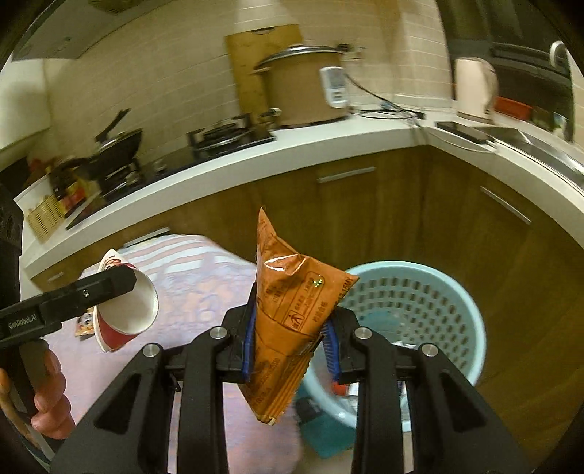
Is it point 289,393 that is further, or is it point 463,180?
point 463,180

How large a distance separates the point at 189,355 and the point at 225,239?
47.7 centimetres

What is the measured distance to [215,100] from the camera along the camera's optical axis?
78.4 centimetres

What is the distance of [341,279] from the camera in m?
0.09

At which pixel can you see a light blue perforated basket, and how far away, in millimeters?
(431, 303), 323 millimeters

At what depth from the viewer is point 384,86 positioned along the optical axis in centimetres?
86.2

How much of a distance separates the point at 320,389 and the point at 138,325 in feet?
0.67

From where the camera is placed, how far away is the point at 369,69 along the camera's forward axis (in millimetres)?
801

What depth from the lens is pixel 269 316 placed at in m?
0.08

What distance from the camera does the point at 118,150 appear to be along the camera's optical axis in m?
0.51

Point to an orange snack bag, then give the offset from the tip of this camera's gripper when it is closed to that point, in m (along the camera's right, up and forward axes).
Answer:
(292, 314), offset (-0.001, 0.008, -0.048)

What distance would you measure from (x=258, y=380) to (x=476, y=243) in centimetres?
55.7

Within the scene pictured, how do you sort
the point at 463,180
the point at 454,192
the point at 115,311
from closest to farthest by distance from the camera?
the point at 115,311 < the point at 463,180 < the point at 454,192

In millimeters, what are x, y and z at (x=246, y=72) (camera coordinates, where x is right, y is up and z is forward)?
(-180, 662, 709)

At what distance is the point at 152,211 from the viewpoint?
419mm

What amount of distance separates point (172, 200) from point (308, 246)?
350 millimetres

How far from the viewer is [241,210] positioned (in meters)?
0.49

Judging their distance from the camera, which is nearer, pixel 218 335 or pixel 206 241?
pixel 218 335

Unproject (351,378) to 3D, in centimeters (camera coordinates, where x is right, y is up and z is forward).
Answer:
(2.1, -4.8, 6.4)
